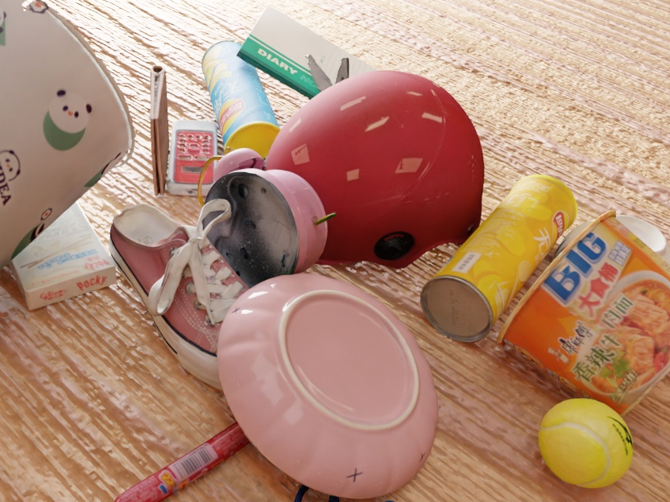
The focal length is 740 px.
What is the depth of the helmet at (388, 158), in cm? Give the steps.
Opposite edges: (266, 167), (483, 167)
True size across the view ≈ 22.0 cm
Apparent size = 483 − 266 = 217 px
Distance = focal length × true size ÷ apparent size = 740 × 22.0 ÷ 217 = 75.0 cm
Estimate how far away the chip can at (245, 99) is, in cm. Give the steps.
Opposite edges: (231, 40), (262, 157)
True size across the view ≈ 14.7 cm
Apparent size = √((262 − 231)² + (157 − 40)²) = 121 px
Distance = focal length × true size ÷ apparent size = 740 × 14.7 ÷ 121 = 89.9 cm
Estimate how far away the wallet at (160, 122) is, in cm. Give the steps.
Opposite edges: (157, 65), (162, 194)
True size across the view ≈ 14.3 cm
Apparent size = √((162 − 157)² + (194 − 65)²) = 129 px
Distance = focal length × true size ÷ apparent size = 740 × 14.3 ÷ 129 = 82.0 cm
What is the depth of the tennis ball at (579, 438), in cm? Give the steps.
Opposite edges: (538, 443), (632, 443)
True size across the view ≈ 7.1 cm
Apparent size = 632 − 538 = 94 px
Distance = focal length × true size ÷ apparent size = 740 × 7.1 ÷ 94 = 55.9 cm
